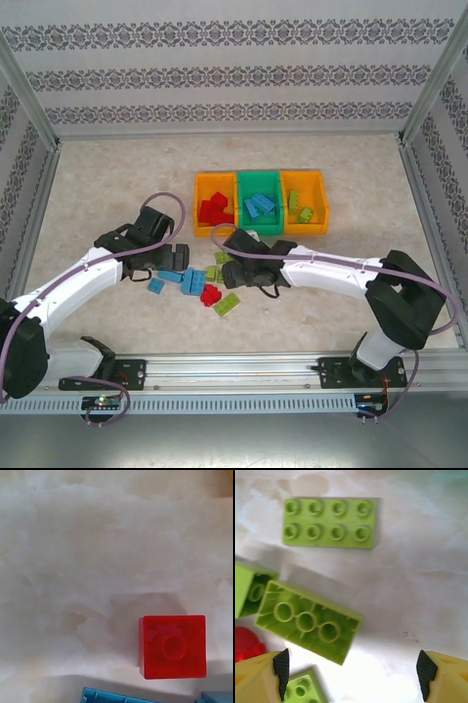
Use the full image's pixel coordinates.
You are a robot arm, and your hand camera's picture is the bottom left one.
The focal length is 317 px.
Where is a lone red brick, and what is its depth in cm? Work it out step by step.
Location: (172, 646)
Opposite edges: (171, 615), (172, 678)
Size in the image = √((172 - 171)² + (678 - 615)²) = 63 px
Actual size ≈ 3.2 cm
Distance = focal length × actual size / size in the image = 317 × 3.2 / 63 = 16.1 cm
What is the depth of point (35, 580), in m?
0.178
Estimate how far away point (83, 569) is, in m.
0.180
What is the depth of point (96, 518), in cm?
18.1
